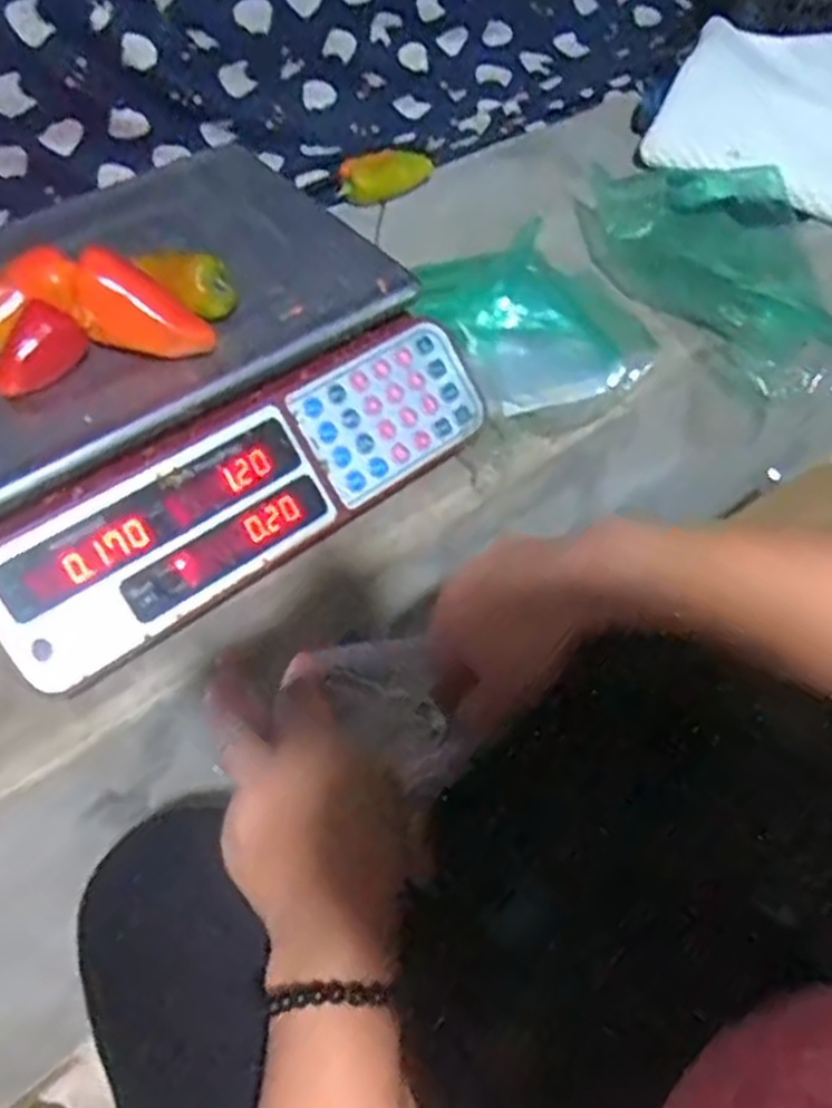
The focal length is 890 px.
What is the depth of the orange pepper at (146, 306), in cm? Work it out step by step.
Edge pixels: (81, 252), (208, 353)
Real size ≈ 9.7 cm
Apparent size = √((208 − 81)² + (353 − 252)²) = 162 px
Depth = focal length × real size ÷ apparent size = 890 × 9.7 ÷ 162 = 53.3 cm
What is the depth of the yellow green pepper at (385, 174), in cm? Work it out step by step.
Edge pixels: (339, 187), (434, 166)
Real size ≈ 9.3 cm
Apparent size = √((434 − 339)² + (187 − 166)²) = 97 px
Depth = focal length × real size ÷ apparent size = 890 × 9.3 ÷ 97 = 85.3 cm
